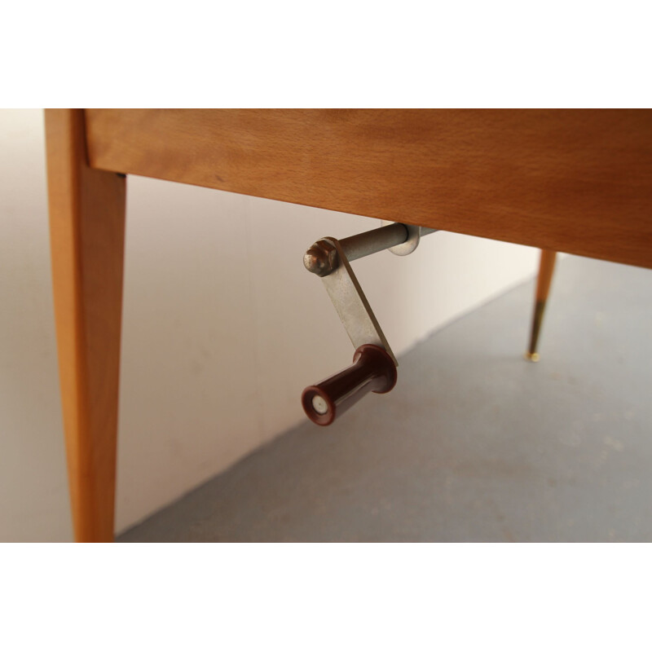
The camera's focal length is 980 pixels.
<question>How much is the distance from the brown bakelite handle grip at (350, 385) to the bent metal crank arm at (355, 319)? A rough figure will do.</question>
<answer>It's about 7 cm.</answer>
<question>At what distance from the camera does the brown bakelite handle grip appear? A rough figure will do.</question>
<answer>Approximately 60 cm.</answer>
